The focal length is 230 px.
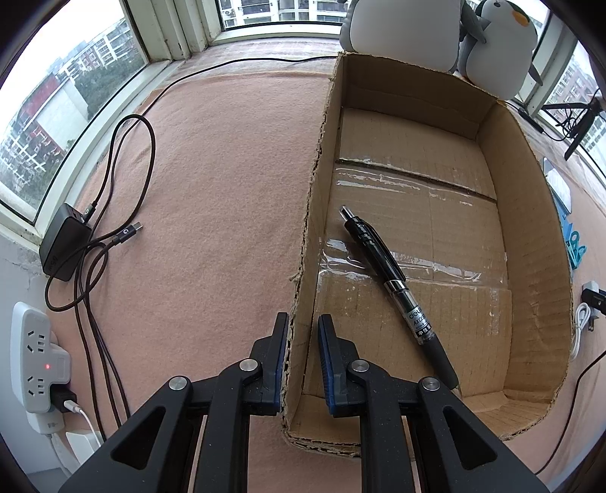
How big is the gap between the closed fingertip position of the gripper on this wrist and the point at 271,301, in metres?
0.025

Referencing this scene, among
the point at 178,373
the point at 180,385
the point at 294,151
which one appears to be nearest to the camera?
the point at 180,385

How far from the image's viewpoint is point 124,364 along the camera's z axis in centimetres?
12.7

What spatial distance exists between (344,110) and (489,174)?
0.158 metres

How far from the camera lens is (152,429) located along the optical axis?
1.88 inches

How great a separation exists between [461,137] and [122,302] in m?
0.355

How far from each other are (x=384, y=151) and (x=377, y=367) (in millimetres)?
164

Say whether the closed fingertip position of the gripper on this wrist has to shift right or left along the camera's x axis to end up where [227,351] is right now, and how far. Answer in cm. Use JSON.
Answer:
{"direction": "left", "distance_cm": 4.8}

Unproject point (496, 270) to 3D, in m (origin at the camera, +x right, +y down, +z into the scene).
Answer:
(0.151, 0.009, 0.138)

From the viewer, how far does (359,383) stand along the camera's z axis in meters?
0.073

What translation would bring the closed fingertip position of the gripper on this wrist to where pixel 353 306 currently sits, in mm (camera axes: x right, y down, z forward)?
(29, -7, 3)

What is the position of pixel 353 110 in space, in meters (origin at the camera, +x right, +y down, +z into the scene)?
(0.047, -0.142, 0.188)

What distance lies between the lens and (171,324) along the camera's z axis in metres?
0.138

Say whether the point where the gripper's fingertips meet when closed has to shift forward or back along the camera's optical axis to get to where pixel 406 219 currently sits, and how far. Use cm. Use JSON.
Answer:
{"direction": "forward", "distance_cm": 2.2}

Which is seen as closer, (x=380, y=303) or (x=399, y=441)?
(x=399, y=441)

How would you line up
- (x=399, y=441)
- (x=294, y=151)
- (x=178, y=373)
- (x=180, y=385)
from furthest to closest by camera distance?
(x=294, y=151) → (x=178, y=373) → (x=180, y=385) → (x=399, y=441)

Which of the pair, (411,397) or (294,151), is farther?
(294,151)

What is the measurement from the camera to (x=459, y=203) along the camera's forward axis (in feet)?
0.512

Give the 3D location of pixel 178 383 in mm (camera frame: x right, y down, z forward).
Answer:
(-45, 44, 65)

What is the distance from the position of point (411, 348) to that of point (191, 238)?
16.7 centimetres

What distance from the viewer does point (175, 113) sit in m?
0.212

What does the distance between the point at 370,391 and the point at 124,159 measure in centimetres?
30.9

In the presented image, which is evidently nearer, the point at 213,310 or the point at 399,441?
the point at 399,441

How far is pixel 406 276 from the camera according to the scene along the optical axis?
0.139m

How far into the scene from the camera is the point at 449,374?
10.8 cm

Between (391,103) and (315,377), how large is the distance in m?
0.237

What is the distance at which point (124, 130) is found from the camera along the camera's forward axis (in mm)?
214
